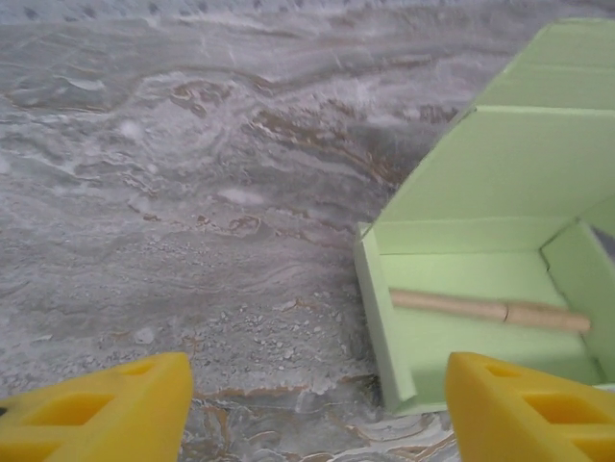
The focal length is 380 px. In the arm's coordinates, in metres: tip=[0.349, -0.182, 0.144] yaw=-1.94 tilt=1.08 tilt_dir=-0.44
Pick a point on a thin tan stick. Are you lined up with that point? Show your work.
Thin tan stick: at (490, 310)
Where the gripper would land, going straight down: (284, 442)
Offset right in the picture: about 0.128 m
Offset up in the picture: about 0.075 m
Picture right, in the arm's axes = (cos(yaw), sin(yaw)) = (cos(-1.94), sin(-1.94)) = (-0.361, -0.933)
Picture up, in the arm's axes = (-sin(yaw), cos(yaw)) = (0.933, -0.361)
Move = offset right * picture right + offset up * picture up = 0.128 * (-0.361, -0.933) + 0.075 * (0.933, -0.361) = (0.024, -0.146) m
Target = tip + move = (0.349, -0.182) + (0.024, -0.146) = (0.373, -0.328) m
Distance to move = sqrt(0.024^2 + (-0.146)^2) = 0.148 m
Lined up (within 0.02 m)? 0.148 >= 0.02, so no
